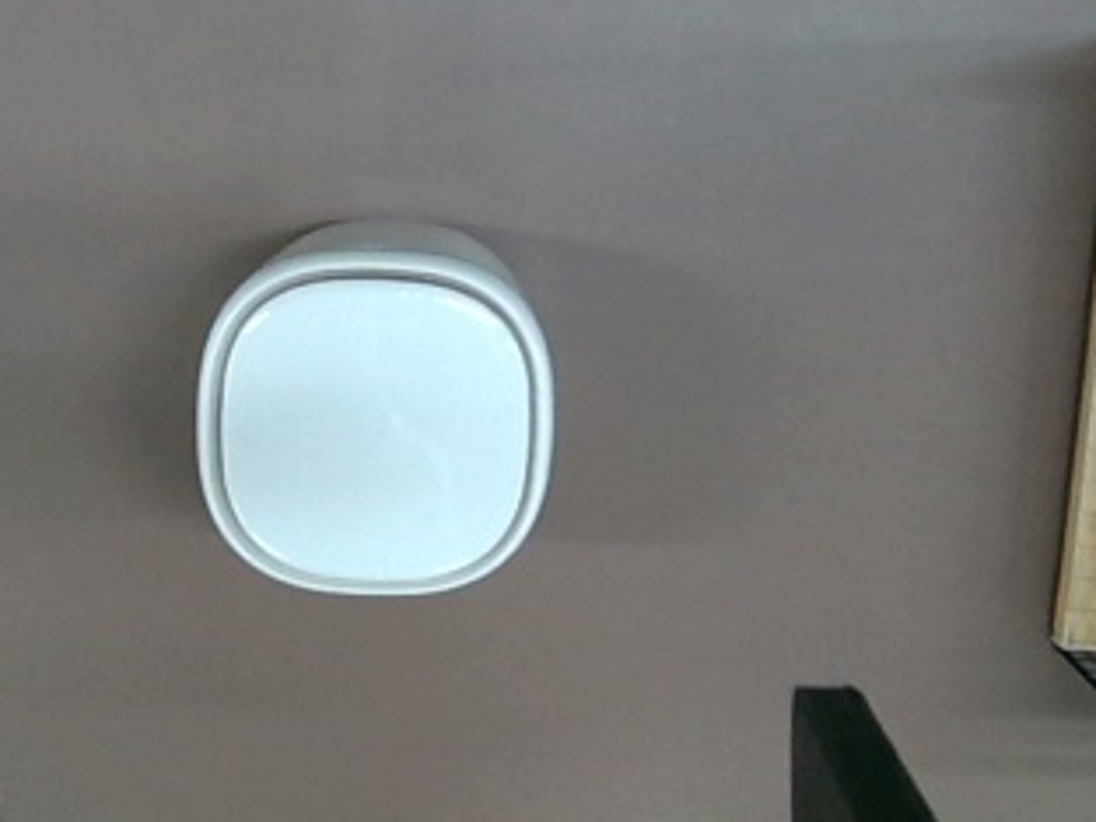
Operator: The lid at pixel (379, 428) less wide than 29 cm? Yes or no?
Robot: Yes
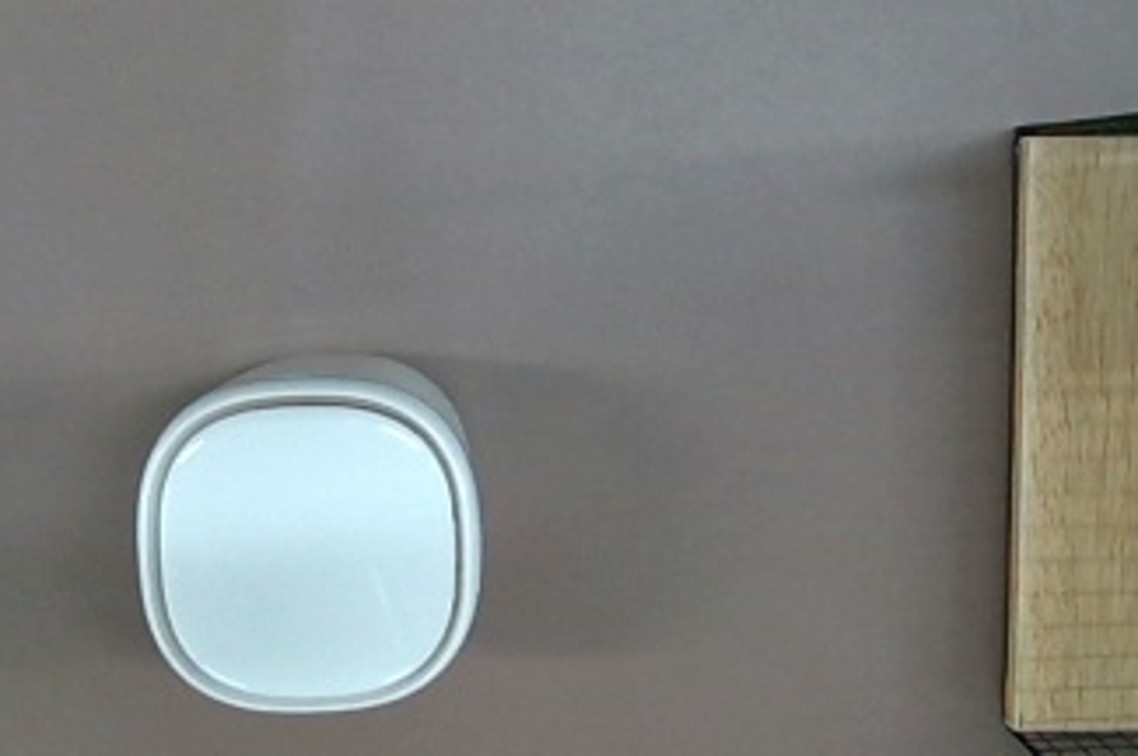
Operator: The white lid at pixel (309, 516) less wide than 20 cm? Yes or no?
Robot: Yes
